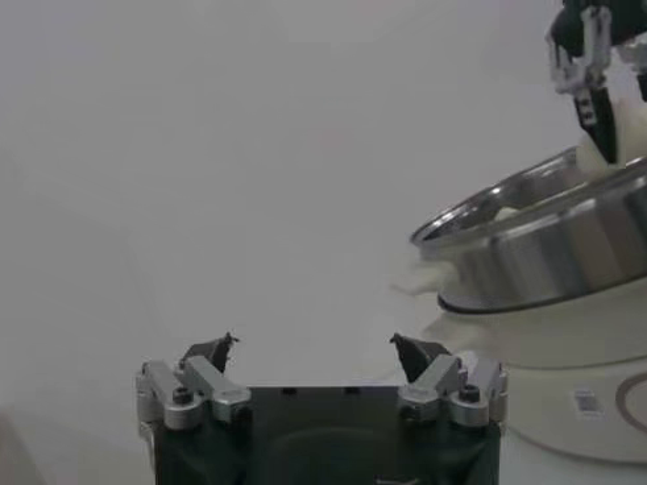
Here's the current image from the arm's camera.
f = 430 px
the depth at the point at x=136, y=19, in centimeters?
Looks like 64.3 cm.
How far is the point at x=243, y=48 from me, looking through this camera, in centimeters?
Somewhere near 67.4 cm.
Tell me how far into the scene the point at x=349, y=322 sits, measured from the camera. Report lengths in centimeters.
Roughly 72.2 cm from the viewpoint.
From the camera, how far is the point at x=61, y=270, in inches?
Estimated at 25.5 in.
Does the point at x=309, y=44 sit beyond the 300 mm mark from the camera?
Yes.
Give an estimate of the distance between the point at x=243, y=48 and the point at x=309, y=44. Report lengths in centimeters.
10.5 cm
